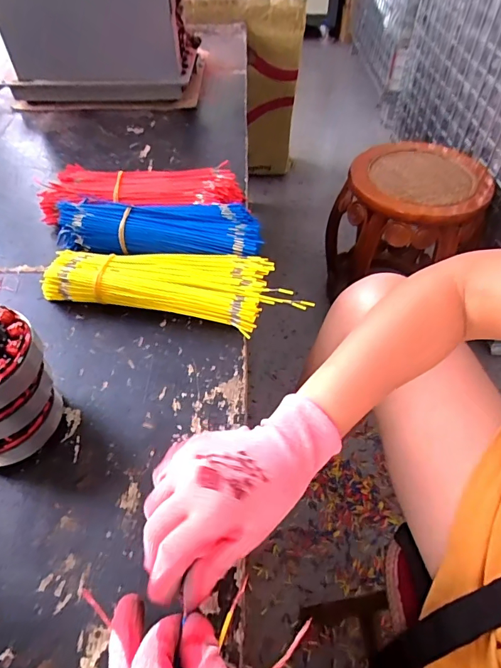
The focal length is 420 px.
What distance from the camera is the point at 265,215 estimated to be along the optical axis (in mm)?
1476

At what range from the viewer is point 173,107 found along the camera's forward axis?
78.9cm

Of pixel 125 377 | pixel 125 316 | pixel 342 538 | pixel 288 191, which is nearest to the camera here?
pixel 125 377

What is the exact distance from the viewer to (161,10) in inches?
27.33

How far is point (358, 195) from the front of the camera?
36.88 inches

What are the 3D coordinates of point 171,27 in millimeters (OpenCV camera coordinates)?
(-136, -526, 721)

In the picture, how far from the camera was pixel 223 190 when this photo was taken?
1.789 feet

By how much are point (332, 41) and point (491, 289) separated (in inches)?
98.28

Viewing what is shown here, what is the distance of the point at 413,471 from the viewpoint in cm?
45.8

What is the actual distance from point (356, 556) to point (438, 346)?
0.630 metres

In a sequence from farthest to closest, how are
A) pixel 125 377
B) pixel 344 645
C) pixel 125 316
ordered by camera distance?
pixel 344 645 → pixel 125 316 → pixel 125 377

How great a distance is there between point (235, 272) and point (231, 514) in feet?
0.913

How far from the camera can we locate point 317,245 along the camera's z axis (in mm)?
1336

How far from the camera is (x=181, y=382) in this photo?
1.373 ft

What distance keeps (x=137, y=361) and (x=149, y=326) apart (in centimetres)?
4.6

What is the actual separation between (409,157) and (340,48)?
1666mm

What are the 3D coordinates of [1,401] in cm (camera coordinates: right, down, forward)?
(-18.1, 4.9, 30.6)

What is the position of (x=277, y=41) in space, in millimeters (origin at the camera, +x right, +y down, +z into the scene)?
(74, -807, 1158)

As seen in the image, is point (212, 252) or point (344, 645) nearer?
point (212, 252)

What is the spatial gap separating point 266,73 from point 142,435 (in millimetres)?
1205

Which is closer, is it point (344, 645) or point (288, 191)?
point (344, 645)

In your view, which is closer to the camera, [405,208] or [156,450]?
[156,450]

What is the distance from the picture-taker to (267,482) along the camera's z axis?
0.266m
